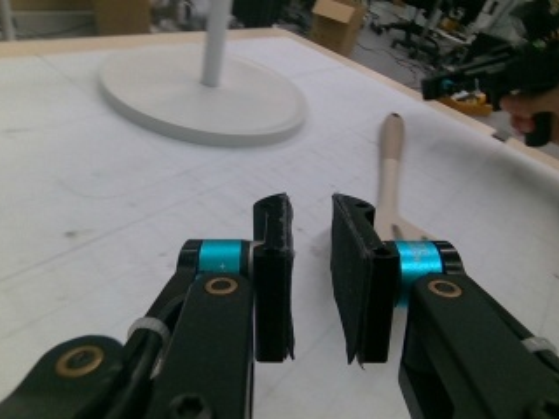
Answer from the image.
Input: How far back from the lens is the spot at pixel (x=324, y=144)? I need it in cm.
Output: In this image, the depth of the spot at pixel (x=324, y=144) is roughly 37.1 cm.
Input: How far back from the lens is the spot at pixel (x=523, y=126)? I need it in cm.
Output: In this image, the depth of the spot at pixel (x=523, y=126) is roughly 40.1 cm.
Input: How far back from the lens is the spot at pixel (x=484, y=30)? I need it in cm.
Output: In this image, the depth of the spot at pixel (x=484, y=30) is roughly 345.1 cm.
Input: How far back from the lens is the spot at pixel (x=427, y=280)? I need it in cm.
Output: In this image, the depth of the spot at pixel (x=427, y=280) is roughly 7.2 cm.
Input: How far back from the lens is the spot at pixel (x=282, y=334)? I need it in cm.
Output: In this image, the depth of the spot at pixel (x=282, y=334) is roughly 8.1 cm.
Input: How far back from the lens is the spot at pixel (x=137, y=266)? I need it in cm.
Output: In this image, the depth of the spot at pixel (x=137, y=266) is roughly 20.7 cm.
